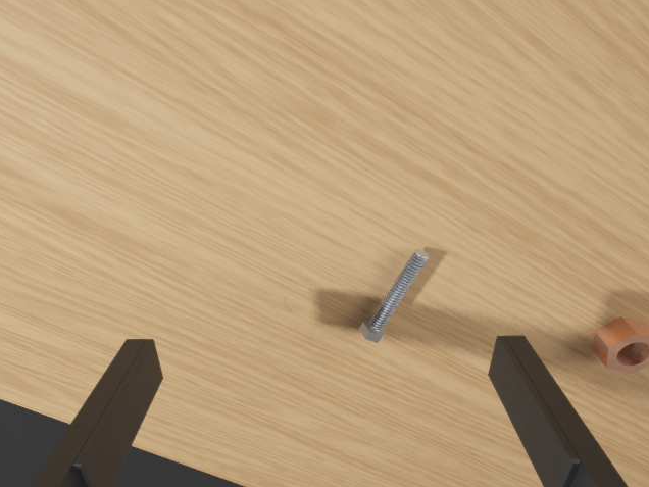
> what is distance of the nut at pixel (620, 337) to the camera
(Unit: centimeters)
15.5 cm
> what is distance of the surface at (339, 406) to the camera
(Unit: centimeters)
19.3 cm
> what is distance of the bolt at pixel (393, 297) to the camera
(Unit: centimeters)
15.2 cm
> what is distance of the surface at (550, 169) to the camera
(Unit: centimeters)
13.3 cm
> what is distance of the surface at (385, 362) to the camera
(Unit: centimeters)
17.8 cm
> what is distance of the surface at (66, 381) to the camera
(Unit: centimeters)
19.0 cm
